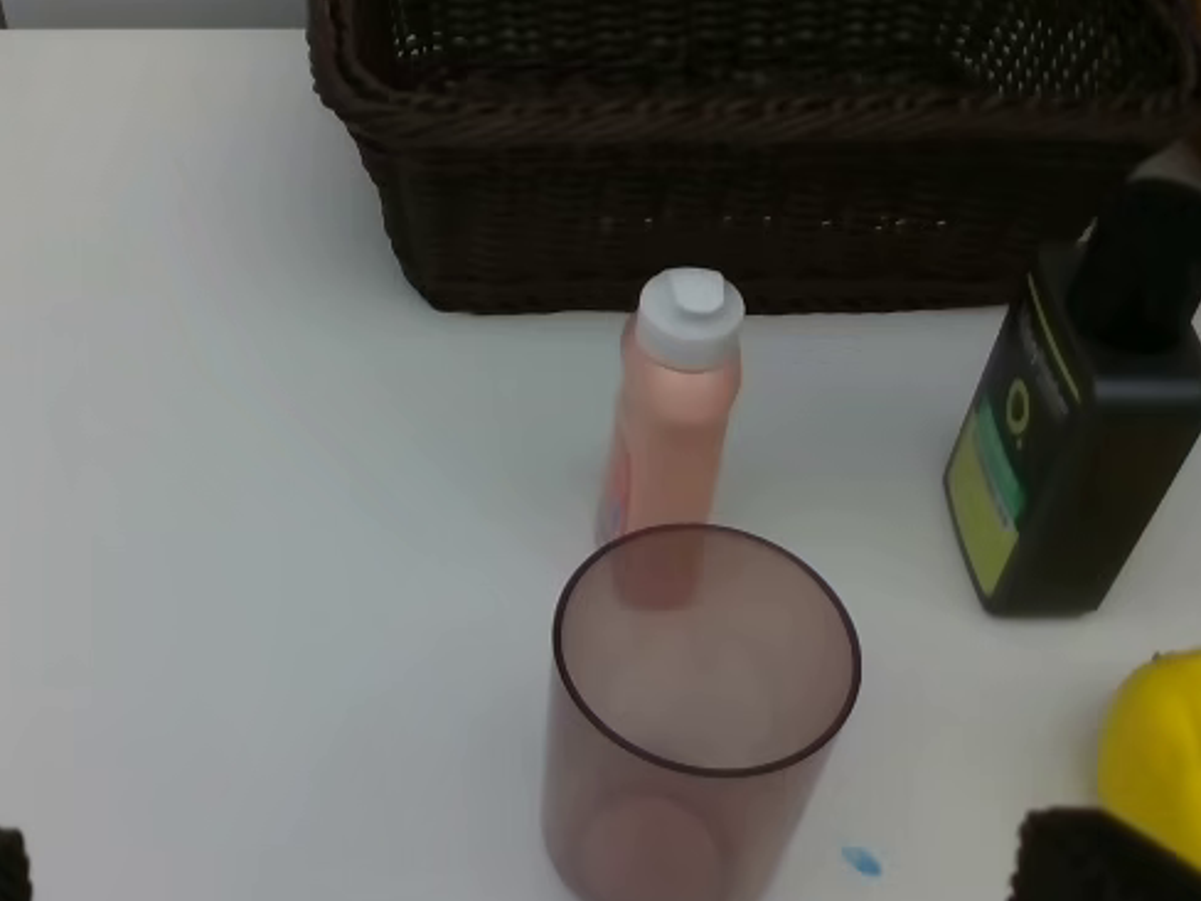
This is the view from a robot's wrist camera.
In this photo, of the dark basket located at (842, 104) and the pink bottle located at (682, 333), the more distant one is the dark basket.
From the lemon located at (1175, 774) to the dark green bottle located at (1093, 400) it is 9.6 centimetres.
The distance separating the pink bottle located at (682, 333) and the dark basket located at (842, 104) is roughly 12.8 centimetres.
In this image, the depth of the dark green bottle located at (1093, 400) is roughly 38.4 centimetres.
